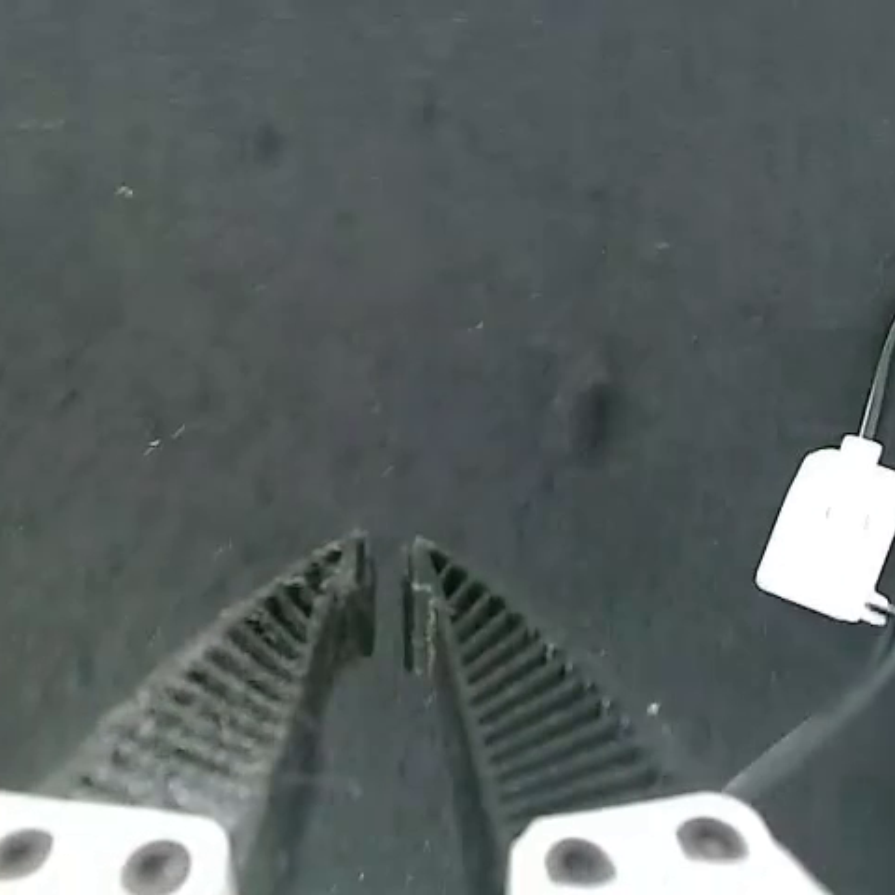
I need the width of the plug at (832, 536). Measure in inches. Just the number.
1.4
What's the overall length of the plug at (832, 536), in inches? Just the number.
2.3
depth of the plug at (832, 536)
Measure in inches. Just the number.
11.0
